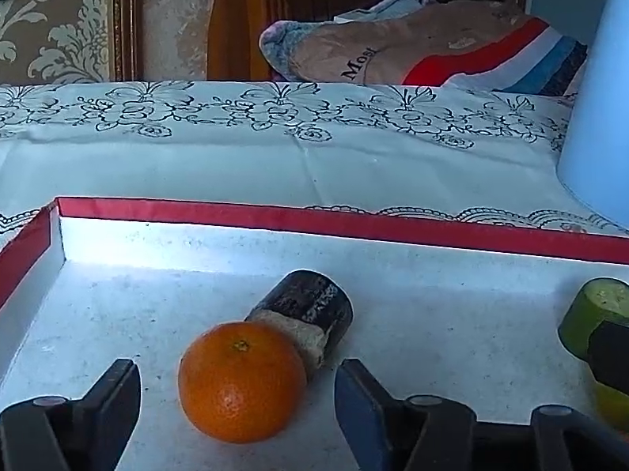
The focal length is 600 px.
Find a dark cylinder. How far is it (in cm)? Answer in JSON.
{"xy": [308, 308], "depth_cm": 21.2}
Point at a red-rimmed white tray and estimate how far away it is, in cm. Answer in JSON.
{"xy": [323, 221], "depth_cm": 27.1}
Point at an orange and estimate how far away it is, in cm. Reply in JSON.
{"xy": [242, 381], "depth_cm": 18.3}
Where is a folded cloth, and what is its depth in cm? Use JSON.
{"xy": [419, 53], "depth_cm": 106.5}
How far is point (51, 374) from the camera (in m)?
0.22
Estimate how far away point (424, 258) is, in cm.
27.2
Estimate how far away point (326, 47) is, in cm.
103.9
